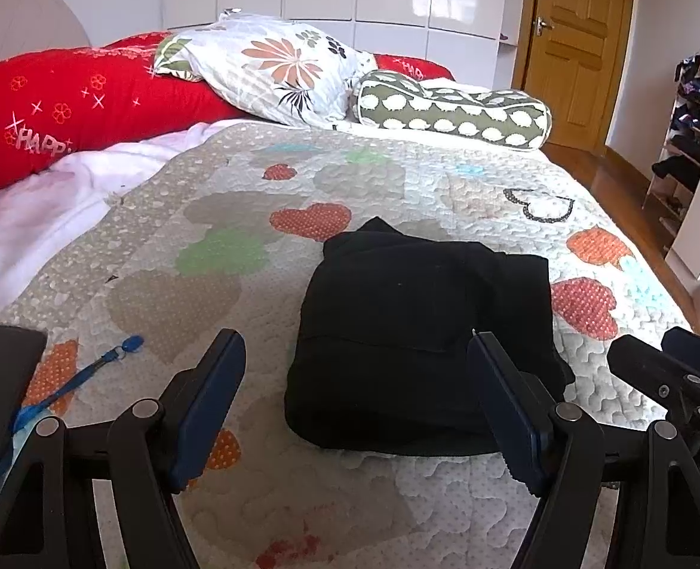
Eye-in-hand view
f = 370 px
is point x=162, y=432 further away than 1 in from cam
yes
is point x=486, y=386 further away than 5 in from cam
no
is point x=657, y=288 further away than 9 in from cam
yes
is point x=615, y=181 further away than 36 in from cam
yes
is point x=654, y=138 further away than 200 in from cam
no
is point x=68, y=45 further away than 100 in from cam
no
